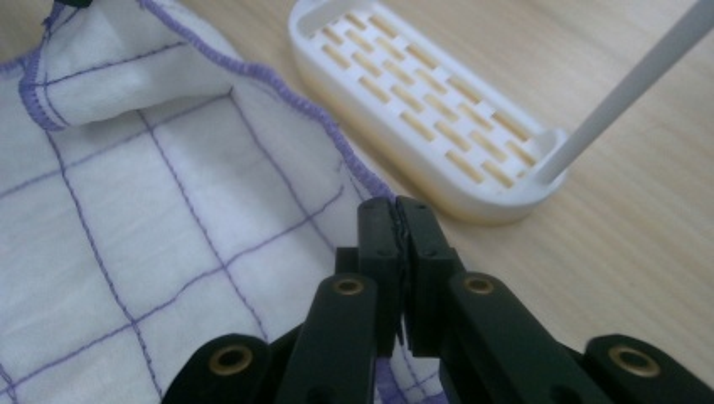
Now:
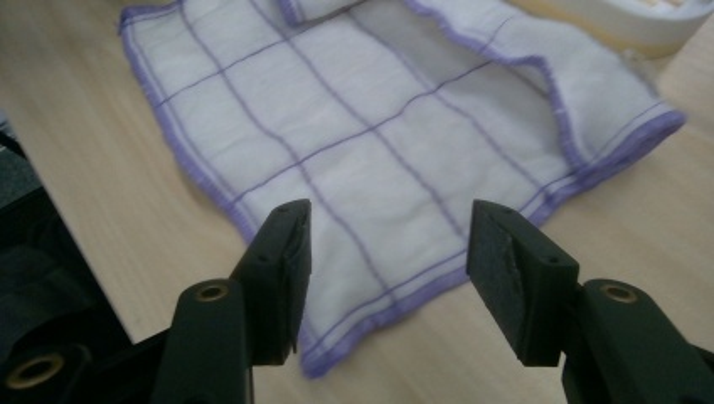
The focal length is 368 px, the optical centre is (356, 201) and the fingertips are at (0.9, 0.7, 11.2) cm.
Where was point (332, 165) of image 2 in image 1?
[61, 387]
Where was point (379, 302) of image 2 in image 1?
out of view
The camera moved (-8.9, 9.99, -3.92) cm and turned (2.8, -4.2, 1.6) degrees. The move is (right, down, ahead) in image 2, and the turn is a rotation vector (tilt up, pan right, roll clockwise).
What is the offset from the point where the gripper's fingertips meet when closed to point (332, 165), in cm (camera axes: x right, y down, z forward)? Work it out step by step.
Same point in image 1: (61, 387)
Lens distortion: small
Without the rotation = (61, 387) rotated by (-2.8, 4.2, -1.6) degrees = (101, 407)
Shift in y = 407 − 165 = 242 px
Pixels from centre = 407 − 201 = 206 px
Depth = (focal length × move down − pixels from centre × move ahead) ÷ shift = (368 × 9.99 − 206 × (-3.92)) ÷ 242 = (3676.32 − (-807.52)) ÷ 242 = 4483.84 ÷ 242 = 18.5 cm
Right of the camera = (x − centre x) × depth ÷ focal length = (332 − 356) × 18.5 ÷ 368 = -1.2 cm
Down from the camera = (y − centre y) × depth ÷ focal length = (165 − 201) × 18.5 ÷ 368 = -1.8 cm
From the fingertips = (right, down, depth) − fingertips = (-1.2, -1.8, 18.5) − (0.9, 0.7, 11.2) = (-2.1, -2.5, 7.3) cm
Is that point where the fingertips would close? no
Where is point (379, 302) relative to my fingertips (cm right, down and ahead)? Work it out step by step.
Same point in image 1: out of view, so can't triangulate
Depth ≈ 15.4 cm
Right of the camera = (x − centre x) × depth ÷ focal length = (379 − 356) × 15.4 ÷ 368 = 1.0 cm
Down from the camera = (y − centre y) × depth ÷ focal length = (302 − 201) × 15.4 ÷ 368 = 4.2 cm
From the fingertips = (right, down, depth) − fingertips = (1.0, 4.2, 15.4) − (0.9, 0.7, 11.2) = (0.1, 3.5, 4.2) cm
Is that point where the fingertips would close? no
